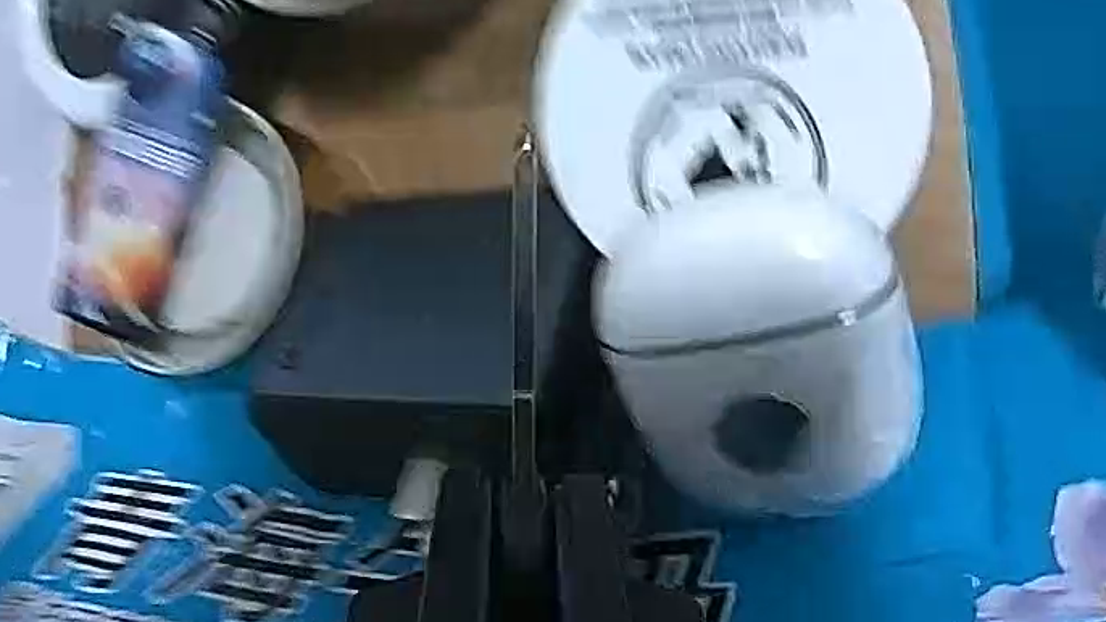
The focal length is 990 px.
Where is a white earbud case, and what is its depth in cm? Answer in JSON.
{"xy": [753, 355], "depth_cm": 13.3}
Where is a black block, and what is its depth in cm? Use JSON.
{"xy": [415, 355], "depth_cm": 16.1}
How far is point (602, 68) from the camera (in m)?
0.16
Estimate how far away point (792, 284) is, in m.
0.13
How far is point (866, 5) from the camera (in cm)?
15.5
